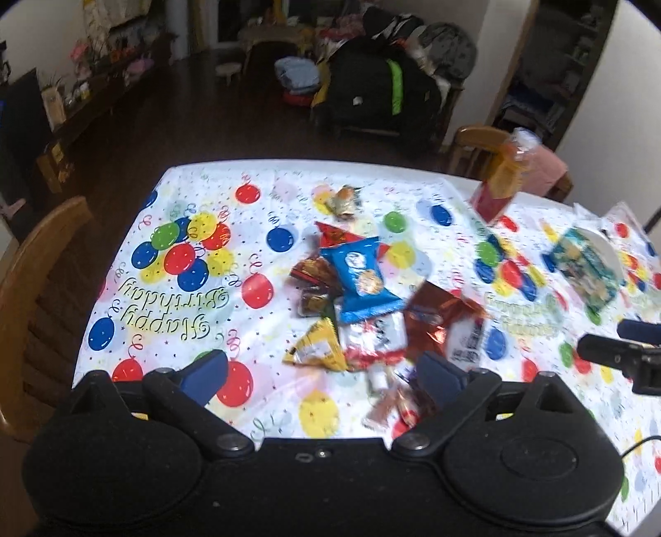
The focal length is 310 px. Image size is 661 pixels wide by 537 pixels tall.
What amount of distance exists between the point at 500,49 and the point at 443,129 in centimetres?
76.0

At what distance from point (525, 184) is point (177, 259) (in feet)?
3.14

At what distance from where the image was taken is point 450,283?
41.0 centimetres

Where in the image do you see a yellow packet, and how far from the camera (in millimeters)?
[316, 347], 302 millimeters

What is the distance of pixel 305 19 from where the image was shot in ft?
10.48

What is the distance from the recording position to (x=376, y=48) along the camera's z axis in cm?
151.4

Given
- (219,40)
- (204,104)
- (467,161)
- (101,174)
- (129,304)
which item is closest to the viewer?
(129,304)

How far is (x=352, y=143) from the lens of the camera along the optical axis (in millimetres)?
1906

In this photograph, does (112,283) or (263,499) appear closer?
(263,499)

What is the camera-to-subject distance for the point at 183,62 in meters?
2.97

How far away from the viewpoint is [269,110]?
2.11m

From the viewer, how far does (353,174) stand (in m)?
0.53

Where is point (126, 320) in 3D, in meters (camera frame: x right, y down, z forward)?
(-0.242, 0.048, 0.318)

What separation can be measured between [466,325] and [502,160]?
0.934ft

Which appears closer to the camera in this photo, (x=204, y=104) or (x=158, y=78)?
(x=204, y=104)

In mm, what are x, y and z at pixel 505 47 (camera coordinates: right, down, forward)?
(1199, -1547, 1316)

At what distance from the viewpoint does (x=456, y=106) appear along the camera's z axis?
1756 mm

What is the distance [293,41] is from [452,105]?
1897mm
